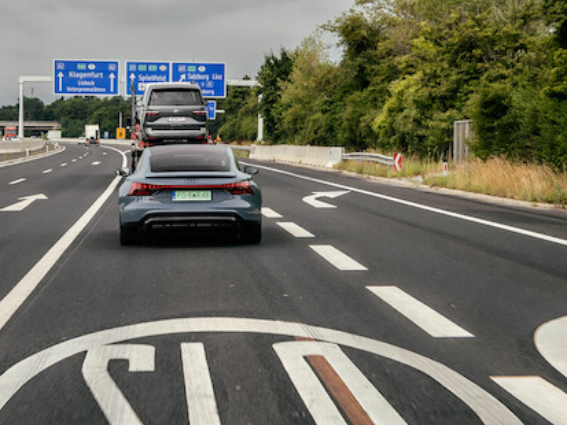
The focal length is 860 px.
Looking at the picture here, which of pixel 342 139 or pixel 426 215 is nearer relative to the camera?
pixel 426 215

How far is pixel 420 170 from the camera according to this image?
1215 inches

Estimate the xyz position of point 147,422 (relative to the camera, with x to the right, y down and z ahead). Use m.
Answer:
(-0.65, 1.00, 4.02)

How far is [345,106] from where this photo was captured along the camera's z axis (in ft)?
193

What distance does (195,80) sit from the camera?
6089cm

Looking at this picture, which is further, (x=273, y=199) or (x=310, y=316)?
(x=273, y=199)

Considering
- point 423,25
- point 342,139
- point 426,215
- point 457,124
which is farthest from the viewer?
point 342,139

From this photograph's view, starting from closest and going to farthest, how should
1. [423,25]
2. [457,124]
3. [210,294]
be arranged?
[210,294]
[457,124]
[423,25]

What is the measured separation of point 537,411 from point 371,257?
5.75 meters

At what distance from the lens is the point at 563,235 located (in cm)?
1249

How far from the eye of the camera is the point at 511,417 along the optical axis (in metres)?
4.26

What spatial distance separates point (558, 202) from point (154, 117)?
11.9 meters

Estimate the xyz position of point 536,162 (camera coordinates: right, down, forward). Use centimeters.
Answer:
(658, -130, 2287)

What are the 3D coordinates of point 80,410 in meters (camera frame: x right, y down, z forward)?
(-1.01, 0.99, 4.20)

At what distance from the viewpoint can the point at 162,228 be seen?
10.8 meters

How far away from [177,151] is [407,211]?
246 inches

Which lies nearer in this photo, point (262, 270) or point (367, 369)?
point (367, 369)

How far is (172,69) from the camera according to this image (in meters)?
59.7

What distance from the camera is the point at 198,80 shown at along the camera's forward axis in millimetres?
60525

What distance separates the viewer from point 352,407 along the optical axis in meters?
4.29

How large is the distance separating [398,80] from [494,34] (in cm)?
1800

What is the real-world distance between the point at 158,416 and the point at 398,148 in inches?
1515

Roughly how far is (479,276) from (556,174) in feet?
41.0
